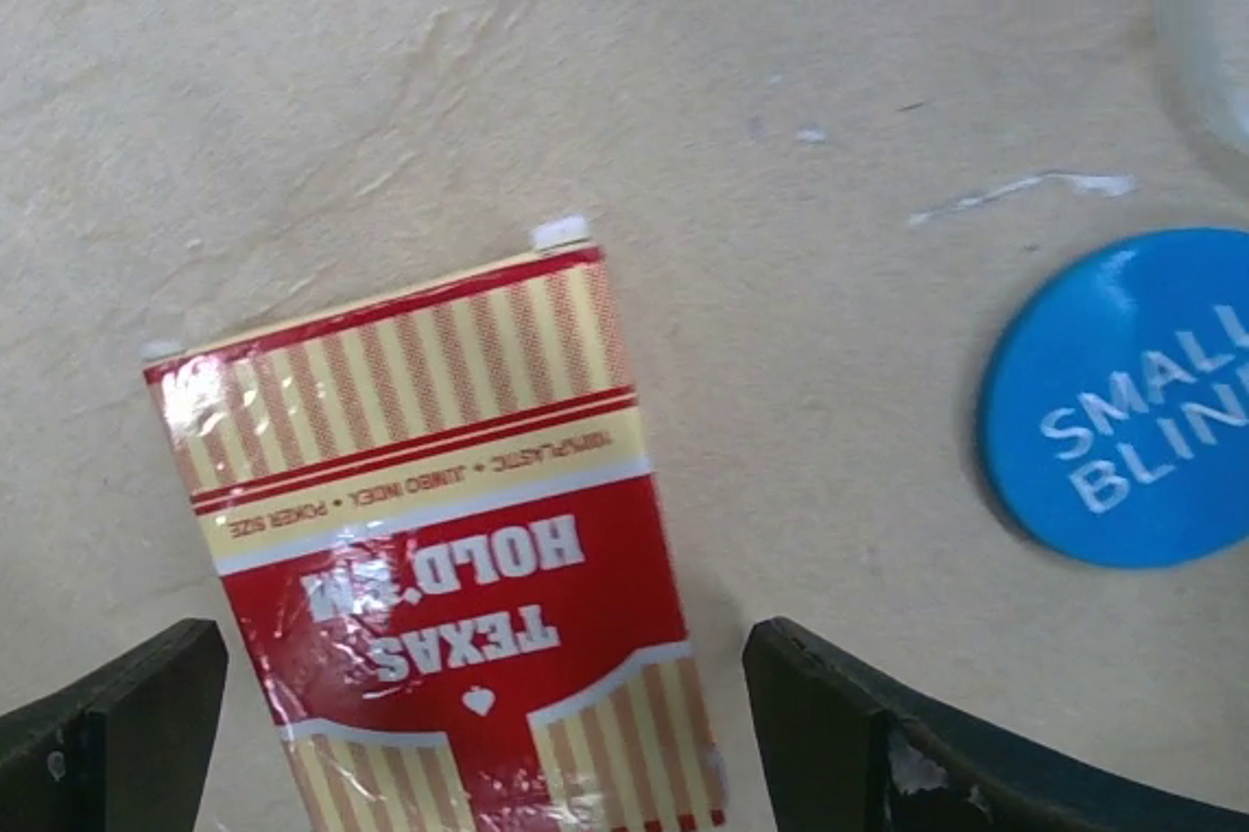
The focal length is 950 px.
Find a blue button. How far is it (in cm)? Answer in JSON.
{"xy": [1160, 383], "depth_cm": 13.5}
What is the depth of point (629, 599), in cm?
13.6
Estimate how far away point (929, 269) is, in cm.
13.8
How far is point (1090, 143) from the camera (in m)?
0.13
